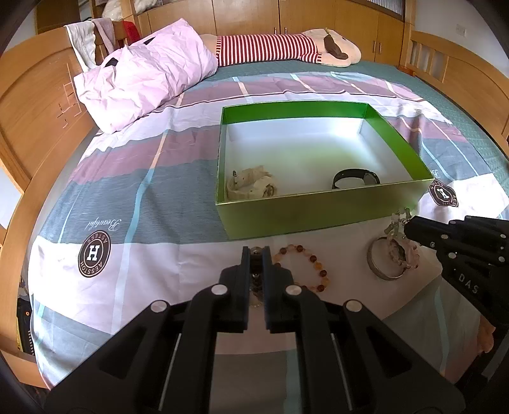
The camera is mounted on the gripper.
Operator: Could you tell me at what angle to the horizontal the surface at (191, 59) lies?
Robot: 54°
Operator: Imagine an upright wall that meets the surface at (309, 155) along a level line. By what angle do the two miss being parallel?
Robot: 89°
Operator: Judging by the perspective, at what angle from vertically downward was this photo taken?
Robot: 36°
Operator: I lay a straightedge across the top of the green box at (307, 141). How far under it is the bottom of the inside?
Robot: 6.9 cm
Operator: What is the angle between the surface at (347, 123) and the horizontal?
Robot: 86°
